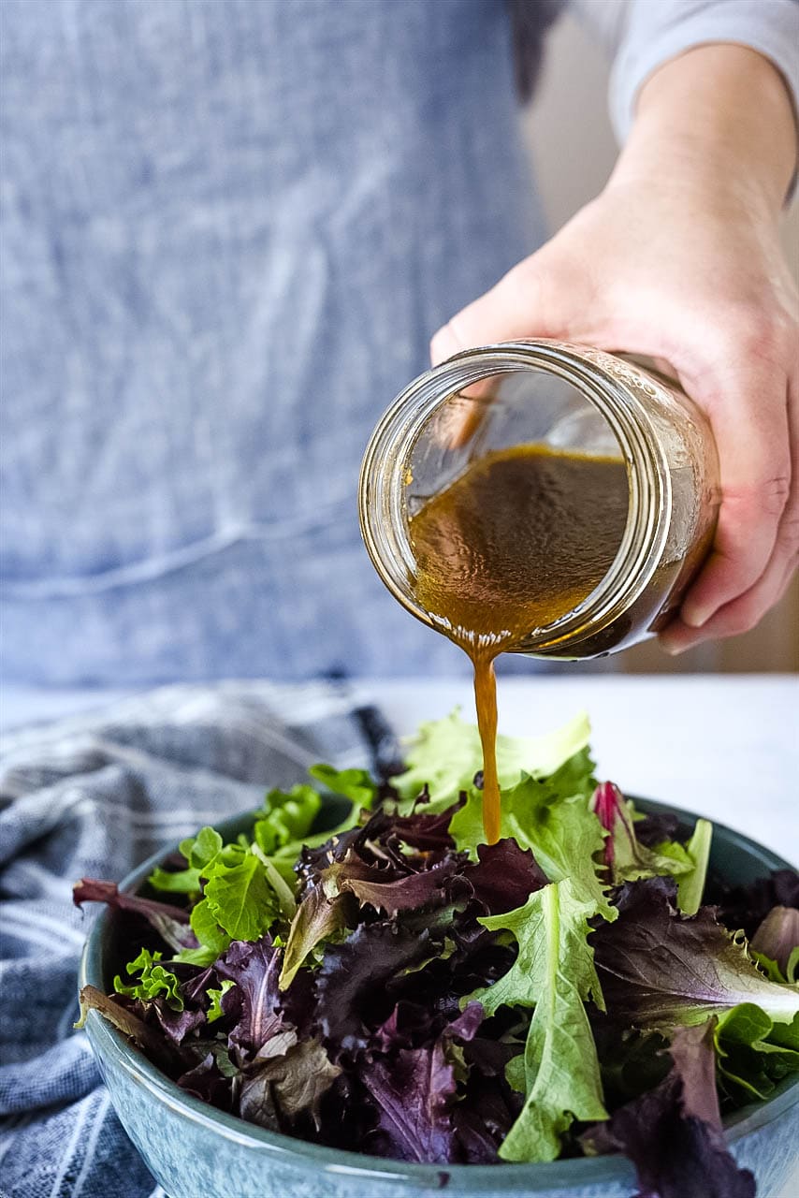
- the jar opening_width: 0.078 m
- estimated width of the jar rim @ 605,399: 0.079 m
